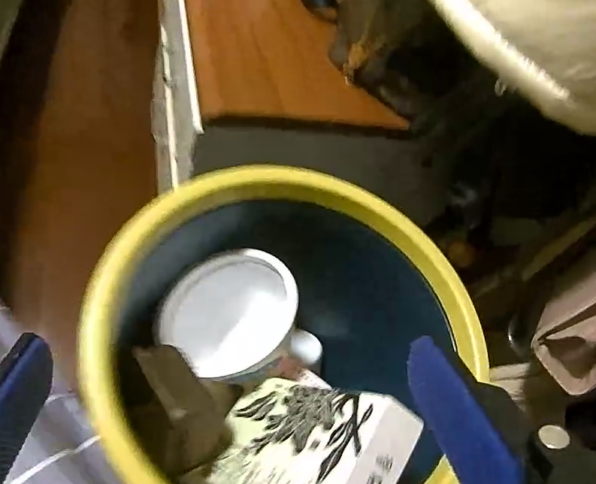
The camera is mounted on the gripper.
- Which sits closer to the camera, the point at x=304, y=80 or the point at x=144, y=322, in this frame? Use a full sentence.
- Comparing the point at x=304, y=80 and the point at x=144, y=322, the smaller distance from the camera belongs to the point at x=144, y=322.
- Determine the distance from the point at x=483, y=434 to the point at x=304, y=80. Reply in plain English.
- Straight-line distance, the point at x=483, y=434 to the point at x=304, y=80: 21.5 in.
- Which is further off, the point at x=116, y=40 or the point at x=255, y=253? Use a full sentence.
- Of the point at x=116, y=40 and the point at x=255, y=253, the more remote from the camera is the point at x=116, y=40.
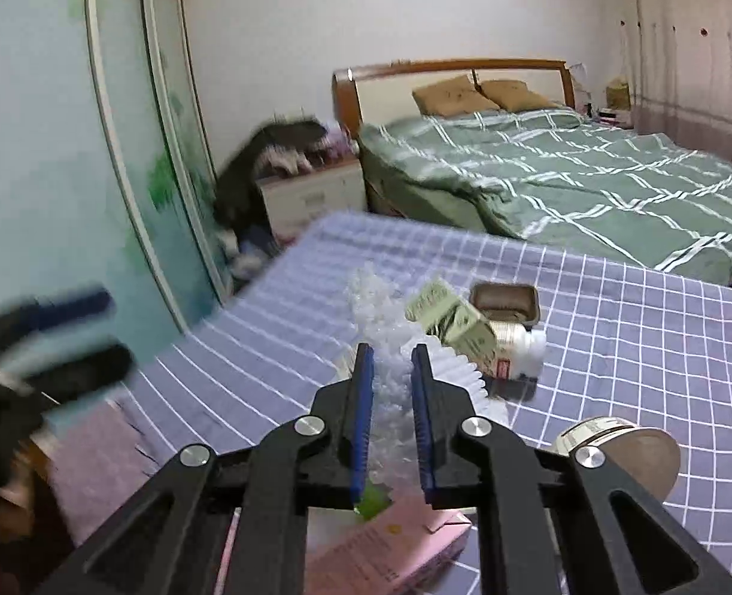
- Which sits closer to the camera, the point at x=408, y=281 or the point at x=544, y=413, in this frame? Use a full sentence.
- Comparing the point at x=408, y=281 and the point at x=544, y=413, the smaller distance from the camera belongs to the point at x=544, y=413.
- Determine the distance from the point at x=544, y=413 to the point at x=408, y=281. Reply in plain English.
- Straight-line distance, the point at x=544, y=413 to the point at x=408, y=281: 9.5 in.
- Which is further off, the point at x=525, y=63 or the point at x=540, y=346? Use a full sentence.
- Of the point at x=525, y=63 and the point at x=540, y=346, the more remote from the camera is the point at x=525, y=63.
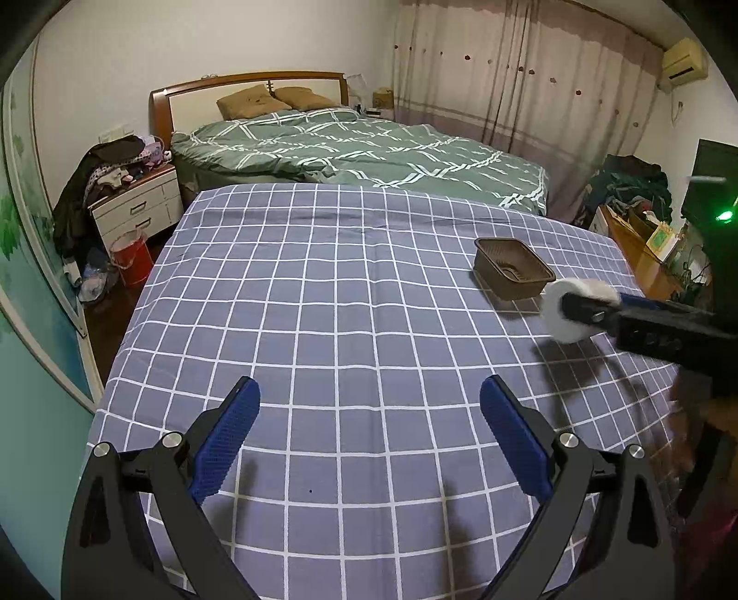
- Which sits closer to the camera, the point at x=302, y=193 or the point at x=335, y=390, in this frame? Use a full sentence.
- Comparing the point at x=302, y=193 and the point at x=335, y=390, the smaller distance from the camera belongs to the point at x=335, y=390.
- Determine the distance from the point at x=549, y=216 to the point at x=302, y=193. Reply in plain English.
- Straight-line distance, the point at x=549, y=216 to the point at x=302, y=193: 114.1 in.
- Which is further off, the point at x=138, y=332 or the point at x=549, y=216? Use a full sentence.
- Of the point at x=138, y=332 and the point at x=549, y=216, the more remote from the camera is the point at x=549, y=216.
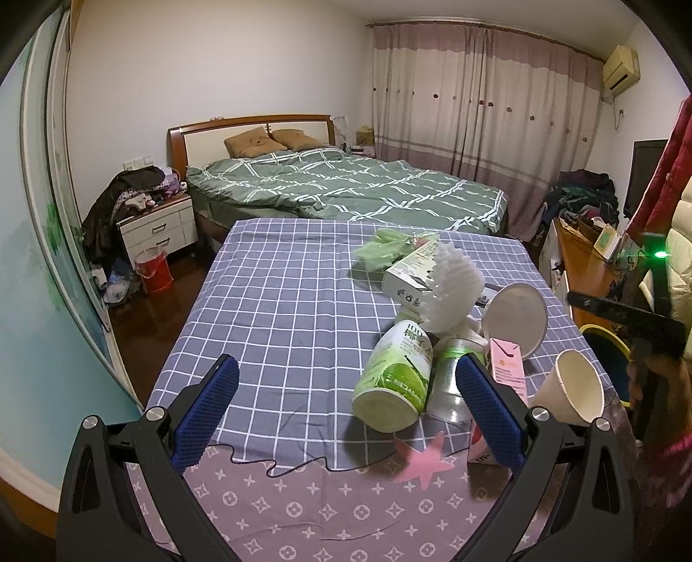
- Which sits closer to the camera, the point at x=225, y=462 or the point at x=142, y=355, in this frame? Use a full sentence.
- Comparing the point at x=225, y=462 and the point at x=142, y=355, the smaller distance from the camera belongs to the point at x=225, y=462.
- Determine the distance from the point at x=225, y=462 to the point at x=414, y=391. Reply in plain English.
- Straight-line distance, the point at x=225, y=462 to the point at x=414, y=391: 6.7 in.
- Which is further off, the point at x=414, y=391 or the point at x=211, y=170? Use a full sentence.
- Of the point at x=414, y=391 and the point at x=211, y=170, the more remote from the camera is the point at x=211, y=170.
